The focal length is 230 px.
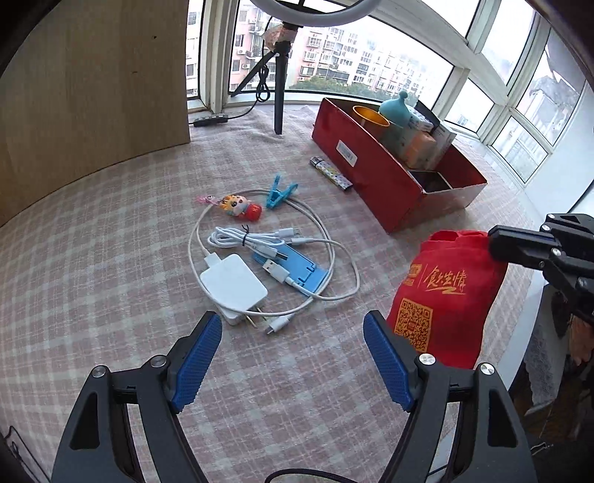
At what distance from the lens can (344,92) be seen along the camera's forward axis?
1.809ft

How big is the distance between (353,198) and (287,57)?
0.975 ft

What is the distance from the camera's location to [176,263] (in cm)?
22.4

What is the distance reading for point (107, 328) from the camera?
6.59 inches

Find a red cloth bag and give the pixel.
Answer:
(442, 293)

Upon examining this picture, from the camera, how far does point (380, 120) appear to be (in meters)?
0.366

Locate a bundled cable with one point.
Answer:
(245, 239)

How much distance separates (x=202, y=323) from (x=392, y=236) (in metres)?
0.284

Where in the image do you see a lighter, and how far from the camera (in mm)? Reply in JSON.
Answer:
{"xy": [331, 173], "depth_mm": 338}

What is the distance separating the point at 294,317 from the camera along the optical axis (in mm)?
220

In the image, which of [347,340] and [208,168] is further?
[208,168]

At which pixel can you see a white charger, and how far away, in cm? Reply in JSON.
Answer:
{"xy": [233, 286], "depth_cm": 20.1}

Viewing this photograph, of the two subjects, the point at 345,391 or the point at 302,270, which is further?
the point at 302,270

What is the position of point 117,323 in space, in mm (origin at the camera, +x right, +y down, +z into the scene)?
(-181, 73, 174)

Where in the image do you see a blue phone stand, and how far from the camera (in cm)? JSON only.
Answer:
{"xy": [297, 271], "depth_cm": 24.3}

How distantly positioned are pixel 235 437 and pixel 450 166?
0.617 metres

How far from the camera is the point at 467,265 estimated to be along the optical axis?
114 millimetres

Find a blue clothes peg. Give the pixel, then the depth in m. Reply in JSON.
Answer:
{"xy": [277, 194], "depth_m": 0.288}

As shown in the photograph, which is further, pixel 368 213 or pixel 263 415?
pixel 368 213

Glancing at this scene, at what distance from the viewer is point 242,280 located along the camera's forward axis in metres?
0.206

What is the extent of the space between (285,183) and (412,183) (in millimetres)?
175

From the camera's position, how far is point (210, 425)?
0.485ft

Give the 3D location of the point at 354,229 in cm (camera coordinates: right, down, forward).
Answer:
(8.2, -3.0, 29.8)
